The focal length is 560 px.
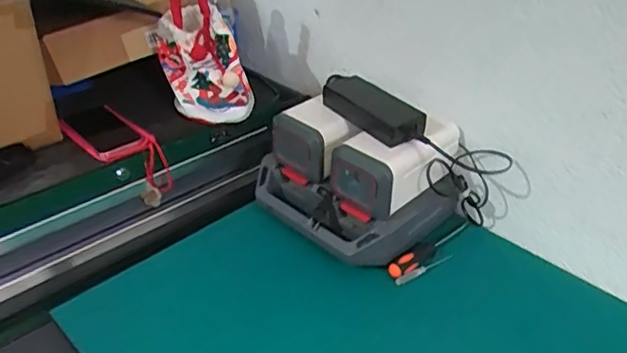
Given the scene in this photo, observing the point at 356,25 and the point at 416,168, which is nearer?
the point at 416,168

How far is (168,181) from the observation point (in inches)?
36.08

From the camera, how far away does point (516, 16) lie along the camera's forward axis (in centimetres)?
79.6

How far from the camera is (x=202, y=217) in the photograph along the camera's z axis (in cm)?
100.4

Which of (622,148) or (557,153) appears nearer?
(622,148)

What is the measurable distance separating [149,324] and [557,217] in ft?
2.124

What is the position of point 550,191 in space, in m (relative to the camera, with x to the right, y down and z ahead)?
(0.352, 0.022, 0.827)

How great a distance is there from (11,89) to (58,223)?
19.8 centimetres

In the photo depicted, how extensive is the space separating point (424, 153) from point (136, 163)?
431 mm

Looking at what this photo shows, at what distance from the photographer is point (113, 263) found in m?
0.919

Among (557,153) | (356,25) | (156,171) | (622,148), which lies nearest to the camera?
(622,148)

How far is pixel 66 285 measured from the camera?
2.828ft

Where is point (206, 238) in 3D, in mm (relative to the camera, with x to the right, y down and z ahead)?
(-167, 97, 864)

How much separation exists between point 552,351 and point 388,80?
0.522m

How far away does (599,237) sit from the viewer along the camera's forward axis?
80.3 centimetres

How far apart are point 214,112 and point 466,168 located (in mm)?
418

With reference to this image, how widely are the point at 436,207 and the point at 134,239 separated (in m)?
0.499

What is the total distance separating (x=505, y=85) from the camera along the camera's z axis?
0.859 m

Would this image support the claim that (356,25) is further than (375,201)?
Yes

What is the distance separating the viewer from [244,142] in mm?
1001

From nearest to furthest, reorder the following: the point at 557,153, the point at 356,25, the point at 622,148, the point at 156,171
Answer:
the point at 622,148 < the point at 557,153 < the point at 156,171 < the point at 356,25

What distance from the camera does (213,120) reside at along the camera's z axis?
3.056 feet

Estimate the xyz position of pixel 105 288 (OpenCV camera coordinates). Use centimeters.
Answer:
(-30.5, 16.4, 81.6)
